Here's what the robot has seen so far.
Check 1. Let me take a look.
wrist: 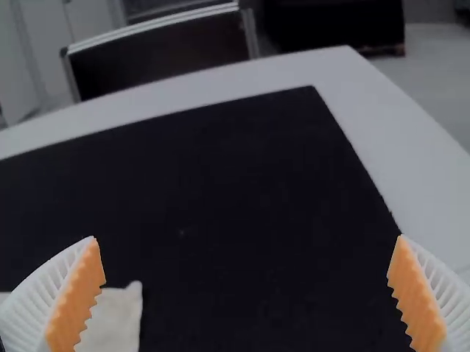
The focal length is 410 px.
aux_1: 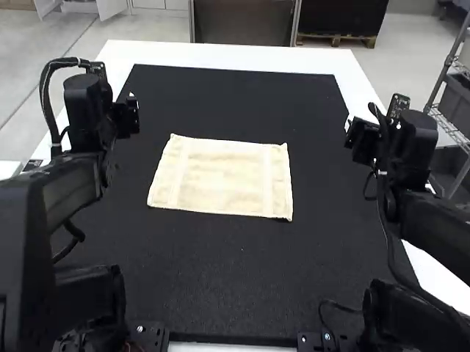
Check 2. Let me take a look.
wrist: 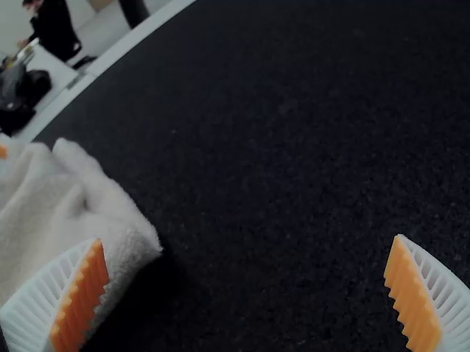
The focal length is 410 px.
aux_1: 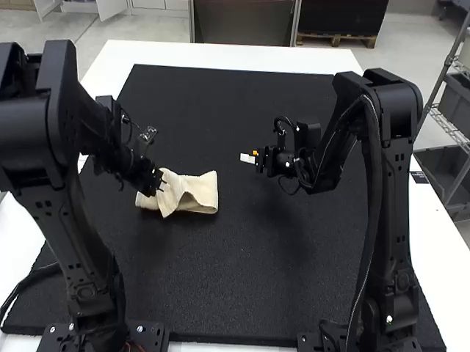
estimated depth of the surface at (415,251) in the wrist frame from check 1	11cm
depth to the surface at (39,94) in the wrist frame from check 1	358cm
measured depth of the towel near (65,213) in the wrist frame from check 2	26cm
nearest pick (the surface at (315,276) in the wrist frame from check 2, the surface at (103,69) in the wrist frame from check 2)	the surface at (315,276) in the wrist frame from check 2
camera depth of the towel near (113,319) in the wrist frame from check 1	39cm
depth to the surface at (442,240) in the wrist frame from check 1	40cm
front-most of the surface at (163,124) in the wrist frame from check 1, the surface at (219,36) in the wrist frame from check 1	the surface at (163,124) in the wrist frame from check 1
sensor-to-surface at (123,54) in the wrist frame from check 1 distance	152cm
